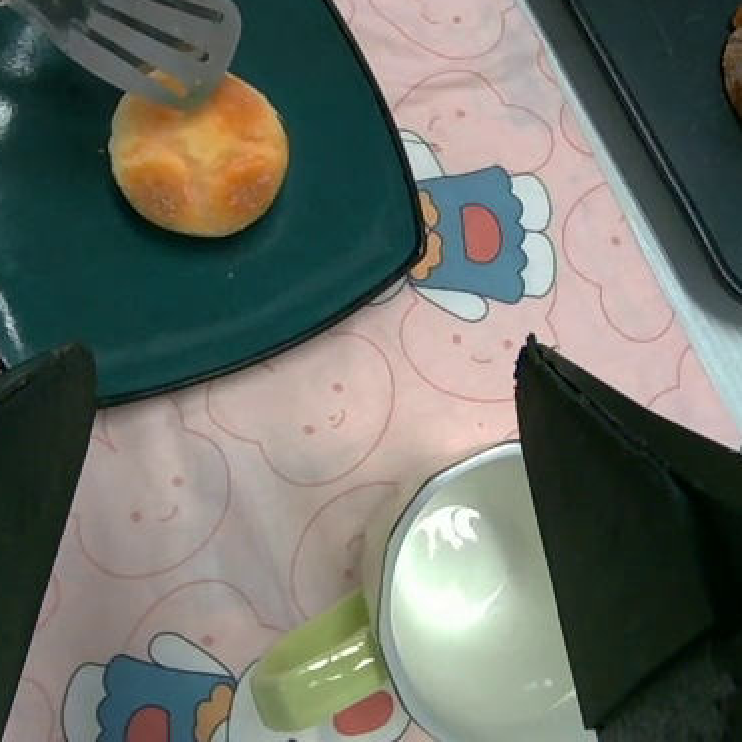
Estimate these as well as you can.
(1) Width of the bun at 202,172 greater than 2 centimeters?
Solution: Yes
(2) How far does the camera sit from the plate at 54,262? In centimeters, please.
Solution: 31.3 centimeters
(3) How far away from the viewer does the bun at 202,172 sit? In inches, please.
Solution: 11.6 inches
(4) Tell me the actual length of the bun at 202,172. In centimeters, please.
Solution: 6.7 centimeters
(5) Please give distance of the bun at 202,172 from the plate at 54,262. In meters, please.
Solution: 0.073 meters
